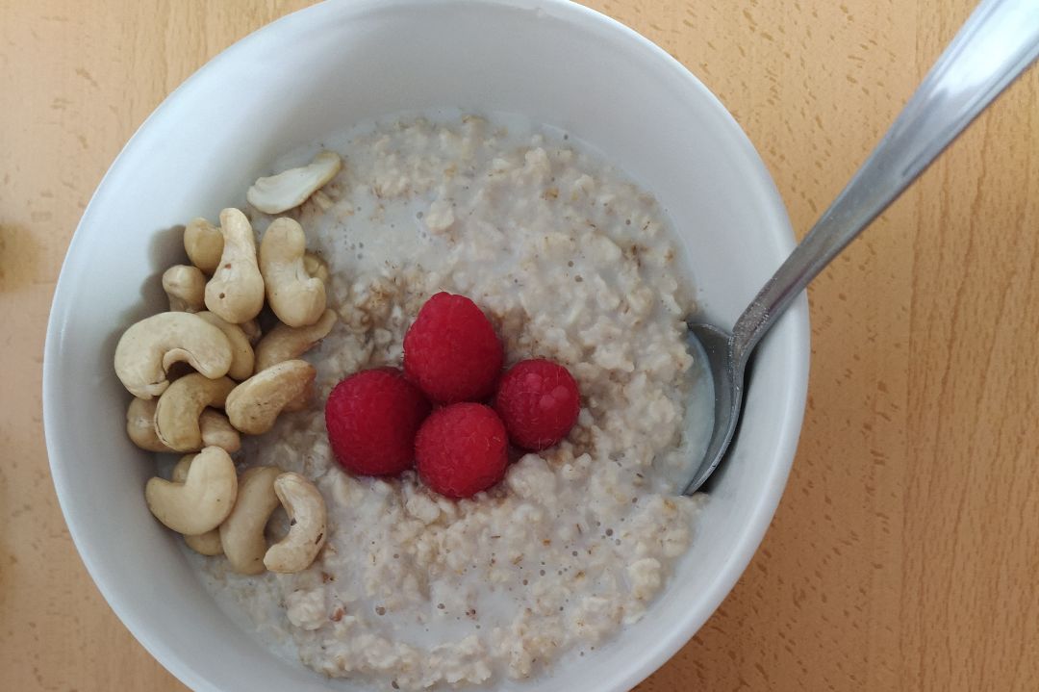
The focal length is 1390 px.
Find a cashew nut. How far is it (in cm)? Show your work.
Position in the image: (168, 350)
Edge pixels: (115, 364), (226, 338)
Size in pixels = √((226 − 115)² + (364 − 338)²) = 114 px
Physical size ≈ 2.3 cm
Depth = focal length × physical size / size in pixels = 1390 × 2.3 / 114 = 28.0 cm
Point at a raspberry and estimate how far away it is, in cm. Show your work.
Position in the image: (453, 350)
Edge pixels: (434, 295), (468, 400)
Size in pixels = √((468 − 434)² + (400 − 295)²) = 110 px
Physical size ≈ 2.3 cm
Depth = focal length × physical size / size in pixels = 1390 × 2.3 / 110 = 29.1 cm
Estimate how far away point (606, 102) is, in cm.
30.3
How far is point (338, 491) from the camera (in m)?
0.29
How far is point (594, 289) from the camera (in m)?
0.30
